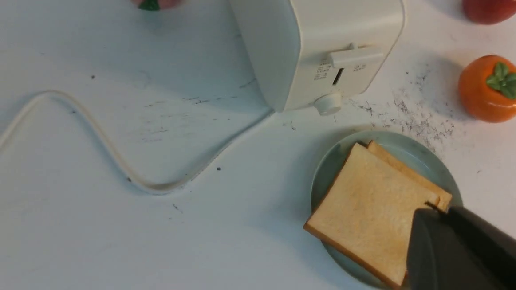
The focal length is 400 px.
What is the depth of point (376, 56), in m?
0.38
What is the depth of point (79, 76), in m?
0.46
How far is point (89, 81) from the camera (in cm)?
45.5
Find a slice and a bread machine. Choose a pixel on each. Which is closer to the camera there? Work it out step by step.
Slice: at (360, 221), depth ≈ 42.7 cm
Bread machine: at (320, 17), depth ≈ 34.1 cm
Comparison: 34.1 < 42.7
Answer: bread machine
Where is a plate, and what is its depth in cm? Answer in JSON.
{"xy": [405, 148], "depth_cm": 50.1}
